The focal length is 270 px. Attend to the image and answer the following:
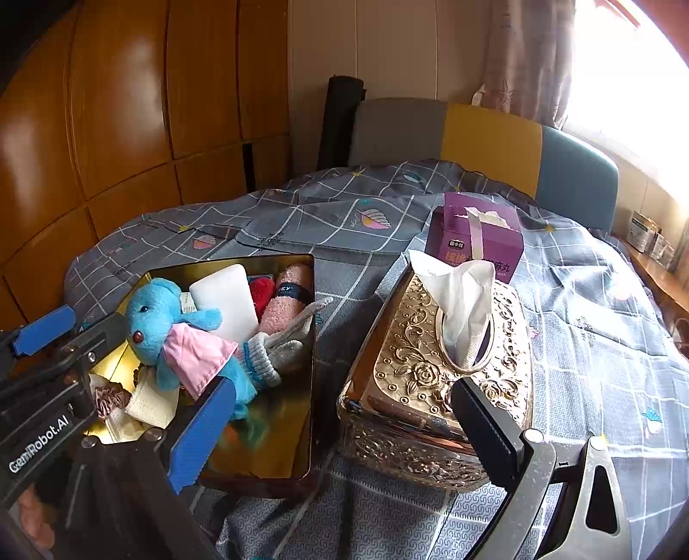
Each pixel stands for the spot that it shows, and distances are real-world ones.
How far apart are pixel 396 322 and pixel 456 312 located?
40 millimetres

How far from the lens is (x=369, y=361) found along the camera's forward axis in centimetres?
15.5

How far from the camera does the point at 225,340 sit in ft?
0.68

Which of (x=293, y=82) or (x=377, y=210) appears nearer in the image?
(x=377, y=210)

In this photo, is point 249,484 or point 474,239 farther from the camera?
point 474,239

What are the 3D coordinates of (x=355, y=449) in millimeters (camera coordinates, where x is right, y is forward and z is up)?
(9, 158, -101)

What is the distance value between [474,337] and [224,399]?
0.13 meters

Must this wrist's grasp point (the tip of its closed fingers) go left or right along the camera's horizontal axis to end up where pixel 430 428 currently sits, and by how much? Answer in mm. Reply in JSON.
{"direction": "right", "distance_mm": 43}

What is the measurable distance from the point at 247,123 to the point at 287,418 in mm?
1306

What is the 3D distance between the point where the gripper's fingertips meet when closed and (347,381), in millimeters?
25

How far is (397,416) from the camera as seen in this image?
0.12 metres

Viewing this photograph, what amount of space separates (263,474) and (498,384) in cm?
18.5

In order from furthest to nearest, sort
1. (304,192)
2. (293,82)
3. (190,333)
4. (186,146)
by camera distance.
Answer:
1. (293,82)
2. (186,146)
3. (304,192)
4. (190,333)

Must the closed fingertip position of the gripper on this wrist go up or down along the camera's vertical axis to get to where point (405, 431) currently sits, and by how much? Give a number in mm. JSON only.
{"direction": "down", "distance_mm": 31}

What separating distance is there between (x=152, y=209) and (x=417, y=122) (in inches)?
41.70

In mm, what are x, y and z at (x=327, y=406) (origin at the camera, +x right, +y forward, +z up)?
(-14, 229, -97)

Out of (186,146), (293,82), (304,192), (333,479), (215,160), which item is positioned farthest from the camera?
(293,82)

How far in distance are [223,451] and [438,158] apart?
3.368ft

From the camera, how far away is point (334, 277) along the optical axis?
38.8cm

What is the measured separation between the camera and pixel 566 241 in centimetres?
49.3

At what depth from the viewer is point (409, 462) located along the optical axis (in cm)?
13.5

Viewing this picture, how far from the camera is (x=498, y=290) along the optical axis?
19.7 centimetres

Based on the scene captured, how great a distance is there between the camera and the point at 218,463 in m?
0.18

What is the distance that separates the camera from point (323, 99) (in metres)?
1.11

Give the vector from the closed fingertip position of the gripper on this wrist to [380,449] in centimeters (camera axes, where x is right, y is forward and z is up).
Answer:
(2.2, 1.3, -5.4)

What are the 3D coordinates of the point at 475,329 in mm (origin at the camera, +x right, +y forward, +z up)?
(77, 140, -17)

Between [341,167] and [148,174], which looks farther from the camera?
[341,167]
